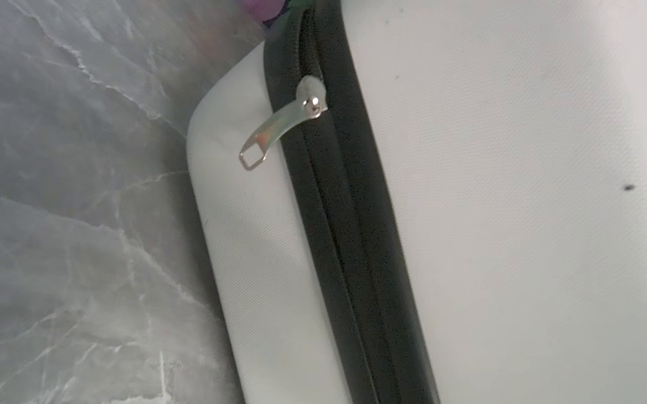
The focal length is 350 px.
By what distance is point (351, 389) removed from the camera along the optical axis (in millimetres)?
148

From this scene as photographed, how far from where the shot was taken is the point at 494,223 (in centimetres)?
11.6

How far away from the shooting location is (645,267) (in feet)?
0.34

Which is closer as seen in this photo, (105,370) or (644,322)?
(644,322)

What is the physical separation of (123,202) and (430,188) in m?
0.16

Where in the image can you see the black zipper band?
[349, 258]

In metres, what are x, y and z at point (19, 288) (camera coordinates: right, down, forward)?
(-0.128, 0.034, 0.132)

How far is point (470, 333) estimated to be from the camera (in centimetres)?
12.1

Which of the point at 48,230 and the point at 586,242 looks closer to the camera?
the point at 586,242

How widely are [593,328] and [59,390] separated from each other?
0.20 m

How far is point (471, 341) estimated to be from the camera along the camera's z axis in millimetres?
121

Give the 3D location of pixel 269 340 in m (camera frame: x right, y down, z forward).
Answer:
(-0.028, 0.067, 0.170)

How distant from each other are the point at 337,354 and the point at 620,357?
0.10m

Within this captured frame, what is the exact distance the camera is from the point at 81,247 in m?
0.16

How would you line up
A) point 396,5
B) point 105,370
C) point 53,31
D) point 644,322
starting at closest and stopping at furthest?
point 644,322
point 396,5
point 105,370
point 53,31

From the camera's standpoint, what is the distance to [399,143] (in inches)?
4.99

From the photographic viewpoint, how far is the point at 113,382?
0.495ft

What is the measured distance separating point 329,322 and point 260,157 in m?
0.07
